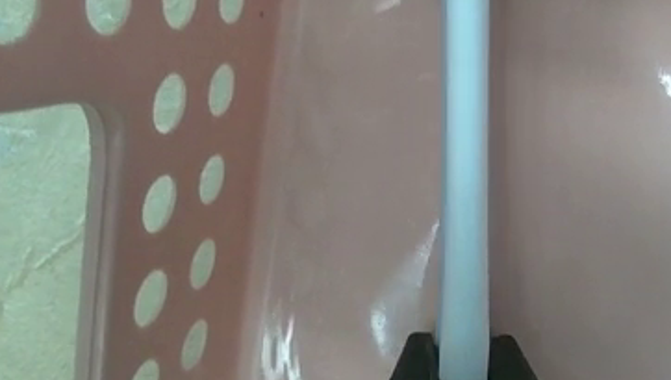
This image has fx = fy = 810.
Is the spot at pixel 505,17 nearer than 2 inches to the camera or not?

no

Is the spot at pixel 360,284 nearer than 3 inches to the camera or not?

no

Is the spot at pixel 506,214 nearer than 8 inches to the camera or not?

yes

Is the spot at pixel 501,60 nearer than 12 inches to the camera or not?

yes

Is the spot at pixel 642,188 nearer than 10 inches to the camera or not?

yes

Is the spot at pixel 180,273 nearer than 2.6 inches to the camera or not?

no

